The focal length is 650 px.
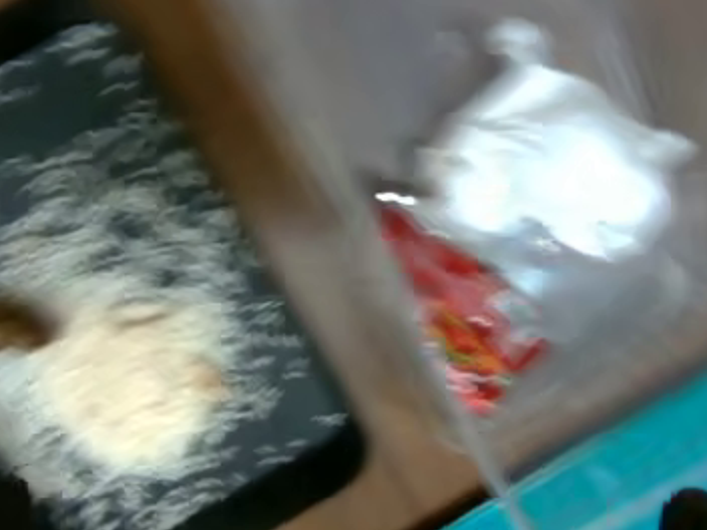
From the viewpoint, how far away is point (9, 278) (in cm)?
32.1

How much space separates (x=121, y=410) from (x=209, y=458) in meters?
0.06

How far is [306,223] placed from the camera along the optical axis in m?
0.34

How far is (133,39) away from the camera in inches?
12.35

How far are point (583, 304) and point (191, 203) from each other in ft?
0.75

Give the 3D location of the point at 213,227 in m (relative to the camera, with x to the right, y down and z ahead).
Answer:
(-0.072, -0.019, 0.335)

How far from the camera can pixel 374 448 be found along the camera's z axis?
0.38 m

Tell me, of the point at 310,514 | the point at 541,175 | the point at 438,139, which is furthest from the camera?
the point at 310,514

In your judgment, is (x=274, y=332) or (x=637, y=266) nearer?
(x=274, y=332)

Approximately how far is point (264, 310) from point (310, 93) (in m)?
0.12

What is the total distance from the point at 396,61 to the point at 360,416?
0.637ft

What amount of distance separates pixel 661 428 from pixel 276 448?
0.785 ft

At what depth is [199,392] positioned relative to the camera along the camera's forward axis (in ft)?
1.14

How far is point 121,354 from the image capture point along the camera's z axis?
1.101 feet

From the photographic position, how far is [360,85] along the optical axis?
1.094 feet

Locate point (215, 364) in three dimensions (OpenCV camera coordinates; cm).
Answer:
(-7.4, 5.3, 34.7)

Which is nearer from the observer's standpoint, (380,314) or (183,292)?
(183,292)

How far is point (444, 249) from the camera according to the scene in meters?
0.33

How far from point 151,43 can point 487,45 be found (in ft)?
0.55

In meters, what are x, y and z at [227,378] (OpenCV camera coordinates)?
(-0.068, 0.061, 0.350)

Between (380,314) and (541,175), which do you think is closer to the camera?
(541,175)

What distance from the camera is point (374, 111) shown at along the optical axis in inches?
13.27

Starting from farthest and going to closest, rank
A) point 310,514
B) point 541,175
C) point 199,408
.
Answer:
1. point 310,514
2. point 199,408
3. point 541,175
